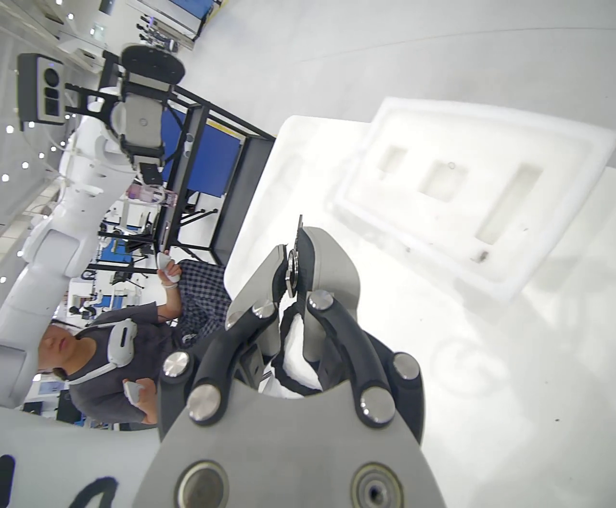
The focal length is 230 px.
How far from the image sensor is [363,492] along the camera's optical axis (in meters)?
0.044

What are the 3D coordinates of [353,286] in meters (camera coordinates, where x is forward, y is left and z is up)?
(0.097, -0.022, -0.018)

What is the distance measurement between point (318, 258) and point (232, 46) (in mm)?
4137

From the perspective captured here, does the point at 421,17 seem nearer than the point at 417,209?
No

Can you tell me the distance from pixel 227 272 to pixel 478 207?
0.724m

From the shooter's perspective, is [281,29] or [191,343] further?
[281,29]

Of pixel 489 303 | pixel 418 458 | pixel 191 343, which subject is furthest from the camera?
pixel 191 343

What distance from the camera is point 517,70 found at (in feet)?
2.369

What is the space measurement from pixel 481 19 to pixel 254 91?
6.597 ft

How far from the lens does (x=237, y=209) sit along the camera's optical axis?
123.5 centimetres

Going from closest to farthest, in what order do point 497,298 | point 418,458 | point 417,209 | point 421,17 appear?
point 418,458
point 497,298
point 417,209
point 421,17

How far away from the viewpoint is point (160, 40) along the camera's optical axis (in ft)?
13.167

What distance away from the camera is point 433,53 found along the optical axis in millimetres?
968

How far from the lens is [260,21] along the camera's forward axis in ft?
8.562

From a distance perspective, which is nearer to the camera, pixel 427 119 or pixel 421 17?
pixel 427 119

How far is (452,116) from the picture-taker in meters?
0.309

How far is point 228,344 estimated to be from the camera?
0.072 m

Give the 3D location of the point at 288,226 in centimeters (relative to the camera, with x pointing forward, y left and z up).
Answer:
(59.9, 3.4, 4.7)

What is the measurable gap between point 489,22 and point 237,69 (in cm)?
283.7

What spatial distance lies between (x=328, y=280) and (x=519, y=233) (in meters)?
0.276

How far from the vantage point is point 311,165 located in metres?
0.570

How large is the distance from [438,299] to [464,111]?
10.40 inches

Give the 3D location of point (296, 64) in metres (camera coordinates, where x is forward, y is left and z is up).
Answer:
(1.810, 0.038, 1.469)
